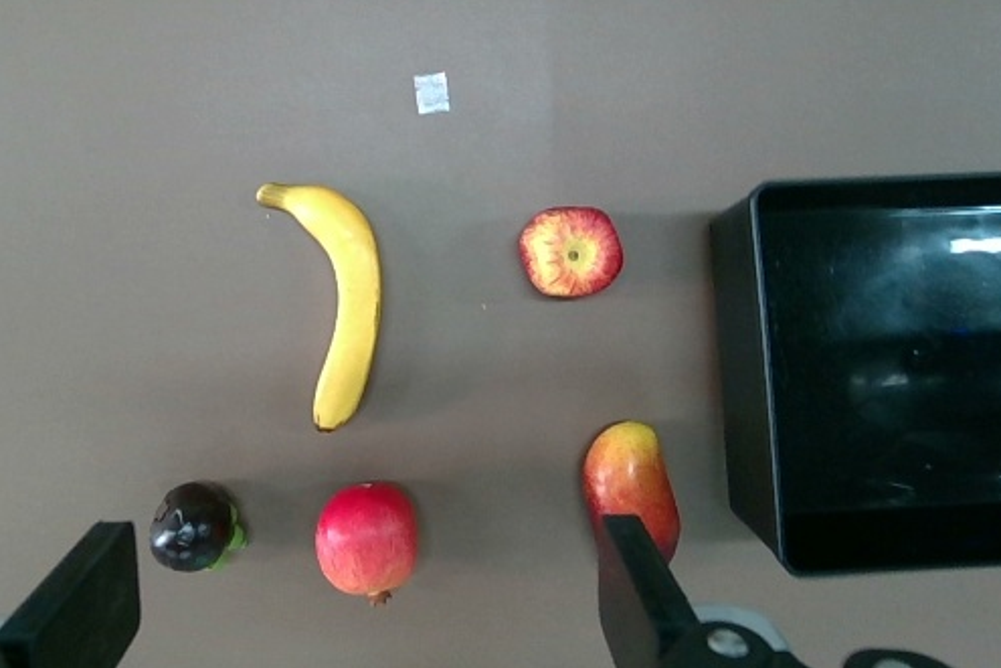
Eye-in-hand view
Prompt: If the banana stays put, which way does the dark fruit located at <195, 527> go to reach it, right or left?
Response: right

Prompt: With the pomegranate as the goal, is the required motion of the dark fruit located at <195, 527> to the left or to the right in the image?
Response: right

Prompt: Is the pomegranate sitting left or right of the box located at <743, 375> in the photo?
Response: left

